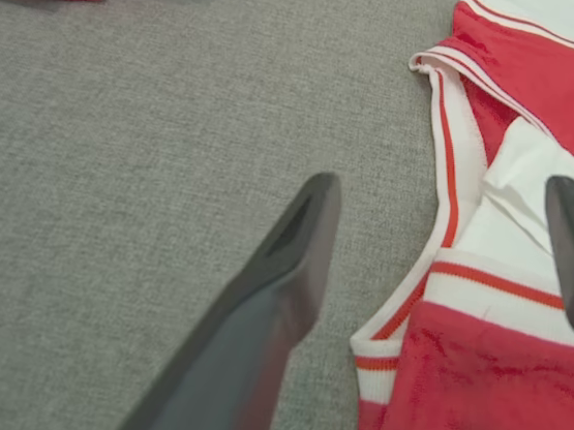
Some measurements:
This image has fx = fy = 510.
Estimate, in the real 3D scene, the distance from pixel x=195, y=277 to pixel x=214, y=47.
My estimate is 11.0 cm.
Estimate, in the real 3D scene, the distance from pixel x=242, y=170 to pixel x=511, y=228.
My estimate is 9.8 cm.
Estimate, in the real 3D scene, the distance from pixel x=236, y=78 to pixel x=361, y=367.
My estimate is 13.0 cm.
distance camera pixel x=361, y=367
Somewhere near 15.0 cm.
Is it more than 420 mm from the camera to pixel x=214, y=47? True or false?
false
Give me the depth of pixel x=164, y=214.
About 18.0 cm.
